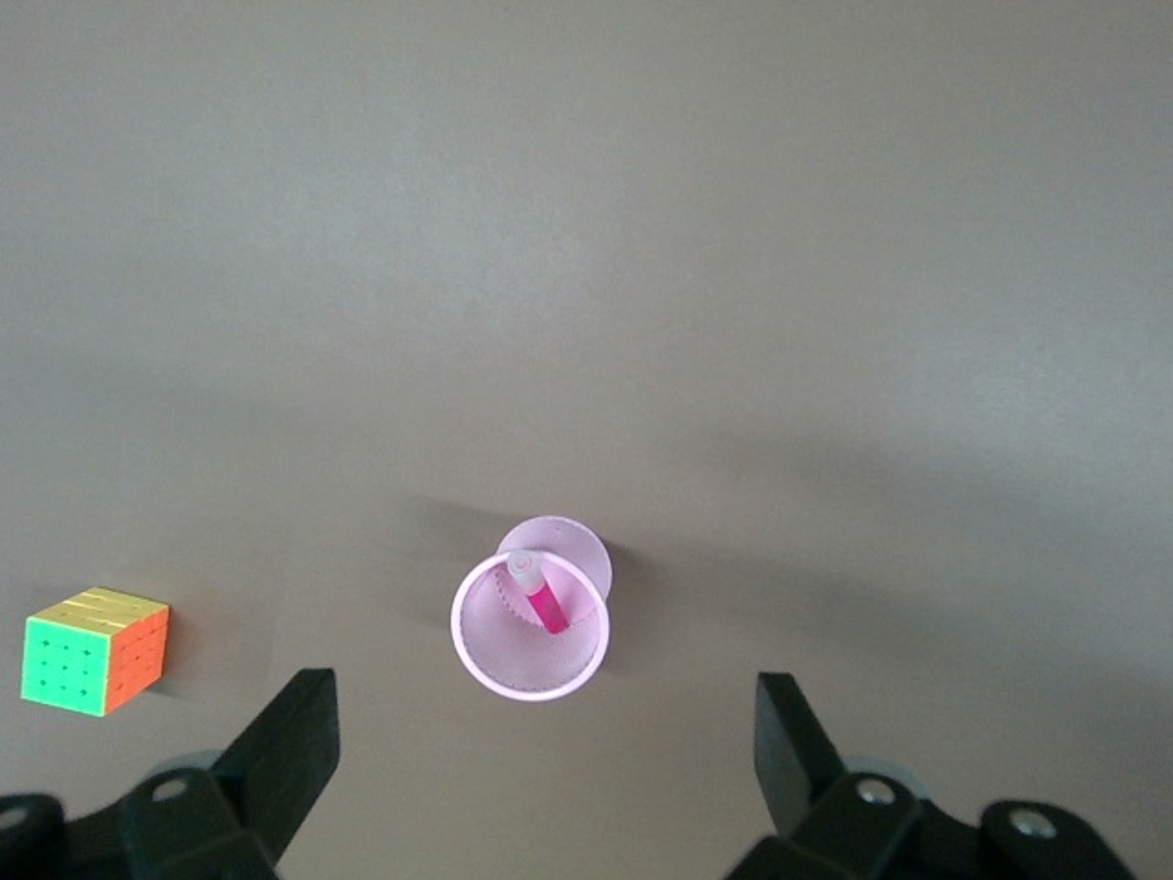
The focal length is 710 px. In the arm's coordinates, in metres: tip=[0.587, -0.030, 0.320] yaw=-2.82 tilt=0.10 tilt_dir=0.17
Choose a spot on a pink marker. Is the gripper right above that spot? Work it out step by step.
Pink marker: pixel (536, 596)
Spot straight below the gripper: (623, 504)
Offset right in the image ≈ -0.047 m
Offset up in the image ≈ -0.040 m
Image right, in the arm's axes = (cos(yaw), sin(yaw)) = (cos(-2.82), sin(-2.82)) = (-0.949, -0.316)
Image up, in the arm's axes = (-sin(yaw), cos(yaw)) = (0.316, -0.949)
Move = offset right × image right + offset up × image up = -0.047 × (-0.949, -0.316) + (-0.040) × (0.316, -0.949) = (0.032, 0.053) m
Target = tip + move = (0.587, -0.030) + (0.032, 0.053) = (0.619, 0.023) m
Length of the move = √(0.032² + 0.053²) = 0.062 m
Lined up (within 0.02 m)? 0.062 ≥ 0.02, so no
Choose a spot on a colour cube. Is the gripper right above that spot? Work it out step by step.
Colour cube: pixel (96, 649)
Spot straight below the gripper: (623, 504)
Offset right in the image ≈ -0.348 m
Offset up in the image ≈ -0.086 m
Image right, in the arm's axes = (cos(yaw), sin(yaw)) = (cos(-2.82), sin(-2.82)) = (-0.949, -0.316)
Image up, in the arm's axes = (-sin(yaw), cos(yaw)) = (0.316, -0.949)
Move = offset right × image right + offset up × image up = -0.348 × (-0.949, -0.316) + (-0.086) × (0.316, -0.949) = (0.303, 0.192) m
Target = tip + move = (0.587, -0.030) + (0.303, 0.192) = (0.890, 0.162) m
Length of the move = √(0.303² + 0.192²) = 0.359 m
Lined up (within 0.02 m)? 0.359 ≥ 0.02, so no
